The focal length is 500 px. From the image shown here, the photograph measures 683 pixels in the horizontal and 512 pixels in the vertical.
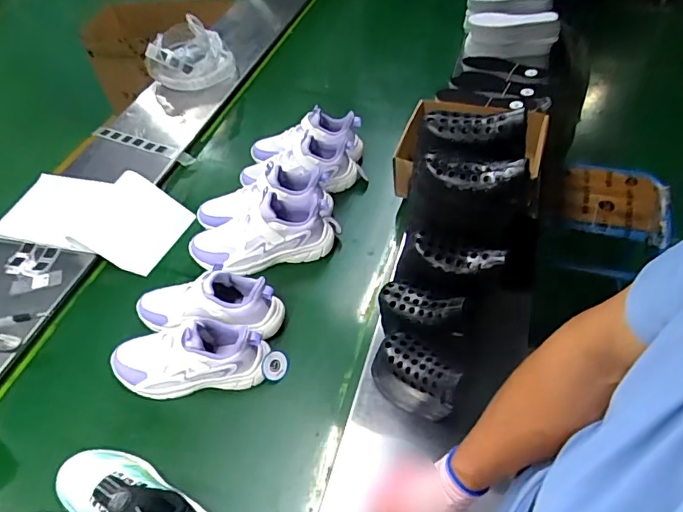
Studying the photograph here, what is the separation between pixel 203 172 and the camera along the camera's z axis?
119.4 cm

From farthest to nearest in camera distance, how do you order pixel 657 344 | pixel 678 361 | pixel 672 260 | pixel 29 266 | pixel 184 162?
pixel 184 162 → pixel 29 266 → pixel 672 260 → pixel 657 344 → pixel 678 361

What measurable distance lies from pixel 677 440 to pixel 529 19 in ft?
4.329

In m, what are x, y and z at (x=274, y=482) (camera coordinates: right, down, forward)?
(-0.093, 0.315, 0.703)

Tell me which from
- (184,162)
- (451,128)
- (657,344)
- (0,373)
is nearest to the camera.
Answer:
(657,344)

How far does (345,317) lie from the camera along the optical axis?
1.065 m

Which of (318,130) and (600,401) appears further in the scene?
(318,130)

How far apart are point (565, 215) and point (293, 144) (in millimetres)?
631

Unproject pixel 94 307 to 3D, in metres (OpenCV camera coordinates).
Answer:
(-0.445, 0.092, 0.907)

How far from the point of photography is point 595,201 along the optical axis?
1.175 meters

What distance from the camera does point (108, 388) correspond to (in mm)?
802

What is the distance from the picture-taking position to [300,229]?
3.004ft

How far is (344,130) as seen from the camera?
1103 mm

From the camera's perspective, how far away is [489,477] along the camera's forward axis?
0.504m

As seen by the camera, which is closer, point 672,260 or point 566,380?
point 672,260

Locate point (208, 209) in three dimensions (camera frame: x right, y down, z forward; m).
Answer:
(-0.267, -0.092, 1.010)

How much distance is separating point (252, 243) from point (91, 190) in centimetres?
47.3

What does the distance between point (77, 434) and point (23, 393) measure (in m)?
0.131

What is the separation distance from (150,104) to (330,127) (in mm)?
566

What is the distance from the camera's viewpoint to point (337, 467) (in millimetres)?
694

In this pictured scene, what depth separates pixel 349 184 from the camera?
1097 millimetres

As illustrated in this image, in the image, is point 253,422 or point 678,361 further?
point 253,422

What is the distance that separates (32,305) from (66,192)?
1.120ft
